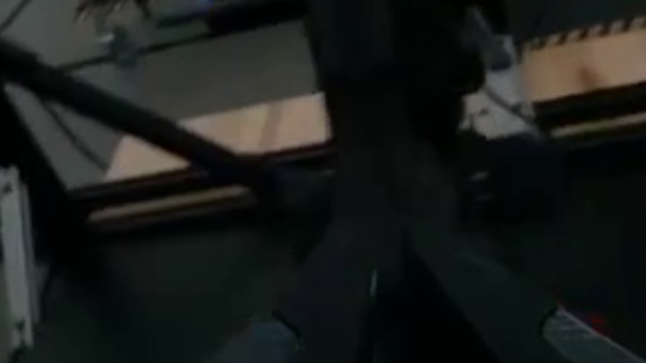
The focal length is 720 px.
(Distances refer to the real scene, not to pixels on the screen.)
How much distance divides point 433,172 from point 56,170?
0.45 m

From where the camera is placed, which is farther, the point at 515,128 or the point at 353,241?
the point at 515,128

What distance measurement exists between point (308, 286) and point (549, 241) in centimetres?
49.7

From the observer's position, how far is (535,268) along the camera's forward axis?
1.744 feet

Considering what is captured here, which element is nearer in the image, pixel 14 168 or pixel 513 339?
pixel 513 339

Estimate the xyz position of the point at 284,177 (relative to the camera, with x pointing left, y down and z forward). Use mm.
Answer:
(34, -5, 633)

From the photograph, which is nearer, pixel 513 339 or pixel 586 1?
pixel 513 339

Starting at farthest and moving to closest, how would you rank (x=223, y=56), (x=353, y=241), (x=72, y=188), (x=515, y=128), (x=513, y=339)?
(x=223, y=56)
(x=72, y=188)
(x=515, y=128)
(x=353, y=241)
(x=513, y=339)

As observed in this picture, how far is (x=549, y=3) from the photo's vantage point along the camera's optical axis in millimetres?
2333

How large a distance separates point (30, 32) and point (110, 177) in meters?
2.79

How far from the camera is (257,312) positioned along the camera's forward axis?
56.9 centimetres

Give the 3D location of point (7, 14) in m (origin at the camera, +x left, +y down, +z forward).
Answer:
(1.519, -0.805, 3.394)

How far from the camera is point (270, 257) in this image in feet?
2.01

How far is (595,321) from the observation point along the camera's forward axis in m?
0.49

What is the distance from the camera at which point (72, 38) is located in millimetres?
3058

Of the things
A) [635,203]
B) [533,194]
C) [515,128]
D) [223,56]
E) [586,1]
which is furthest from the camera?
[223,56]

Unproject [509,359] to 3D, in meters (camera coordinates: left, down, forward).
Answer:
(-0.017, 0.016, 0.068)

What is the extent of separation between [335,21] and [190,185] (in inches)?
16.79

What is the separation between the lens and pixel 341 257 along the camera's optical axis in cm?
9.0

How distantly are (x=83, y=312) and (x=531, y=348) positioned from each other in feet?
1.99

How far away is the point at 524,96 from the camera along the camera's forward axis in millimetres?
653

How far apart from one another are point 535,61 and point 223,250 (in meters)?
0.36

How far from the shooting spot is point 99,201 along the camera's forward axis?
2.350ft
